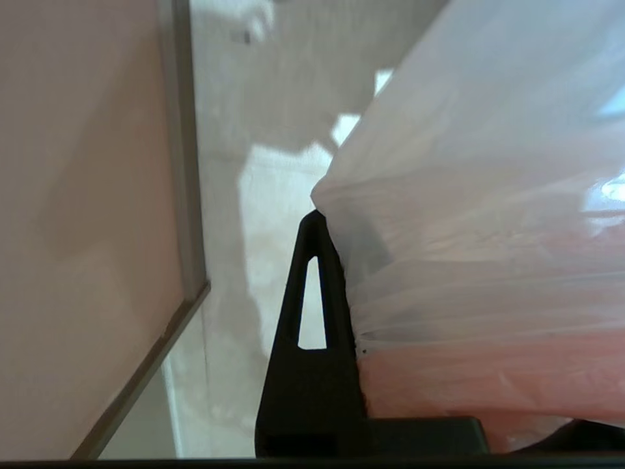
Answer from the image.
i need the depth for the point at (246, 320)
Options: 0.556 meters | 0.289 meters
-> 0.556 meters
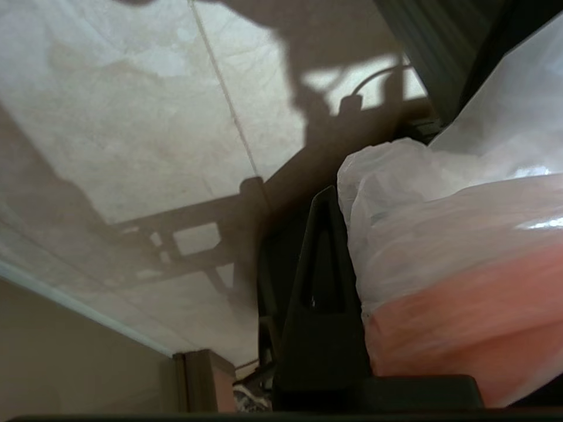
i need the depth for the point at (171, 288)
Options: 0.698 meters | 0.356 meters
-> 0.698 meters
